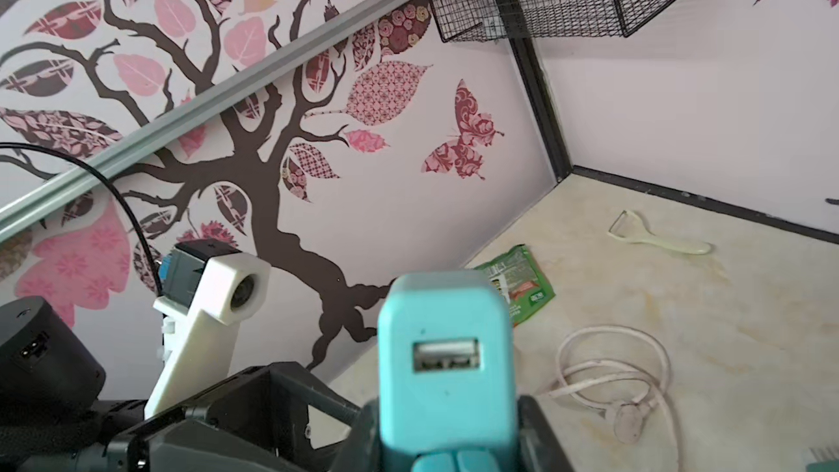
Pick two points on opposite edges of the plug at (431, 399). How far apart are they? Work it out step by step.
Actual size ≈ 2.5 cm
Endpoints: (378, 402), (515, 395)
Size in pixels = √((515 - 378)² + (402 - 395)²) = 137 px
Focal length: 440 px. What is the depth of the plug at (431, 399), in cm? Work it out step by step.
Distance = focal length · actual size / size in pixels = 440 · 2.5 / 137 = 8.0 cm
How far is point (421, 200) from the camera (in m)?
0.817
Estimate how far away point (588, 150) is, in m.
0.883
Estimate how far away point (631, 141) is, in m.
0.776
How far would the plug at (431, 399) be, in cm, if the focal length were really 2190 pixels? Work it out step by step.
Distance = focal length · actual size / size in pixels = 2190 · 2.5 / 137 = 40.0 cm
